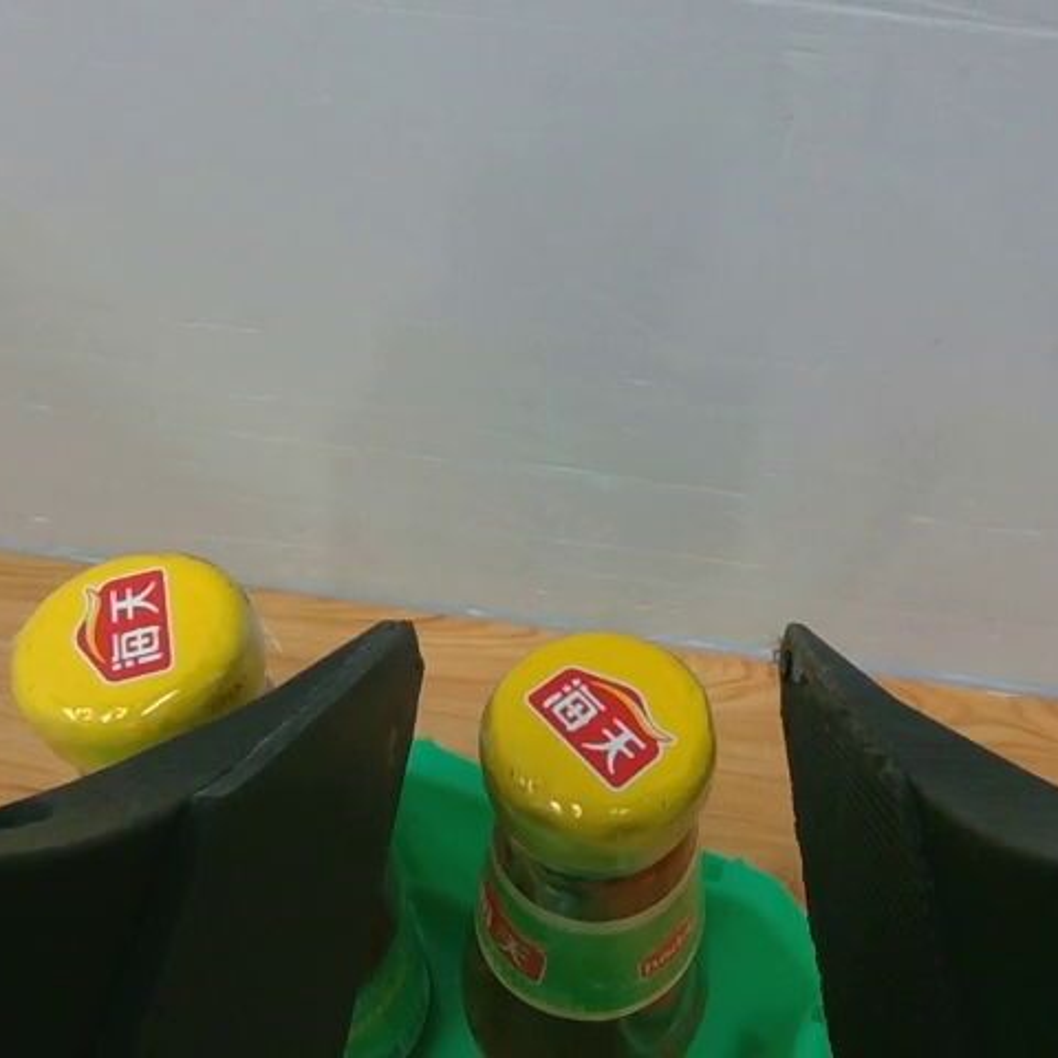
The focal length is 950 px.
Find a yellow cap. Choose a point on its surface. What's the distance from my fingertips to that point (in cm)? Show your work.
Where the fingertips would meet: pixel (587, 647), depth ≈ 14.9 cm
Yellow cap: pixel (598, 717), depth ≈ 12.9 cm
Forward = object depth − fingertip depth = 12.9 − 14.9 = -2.0 cm
Right of the fingertips ≈ 0.2 cm
Down from the fingertips ≈ 0.7 cm
Distance = √(forward² + right² + down²) = √((-2.0)² + 0.2² + 0.7²) = 2.1 cm
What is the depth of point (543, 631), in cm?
37.4
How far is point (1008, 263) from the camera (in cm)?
23.8
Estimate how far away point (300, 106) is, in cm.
23.1
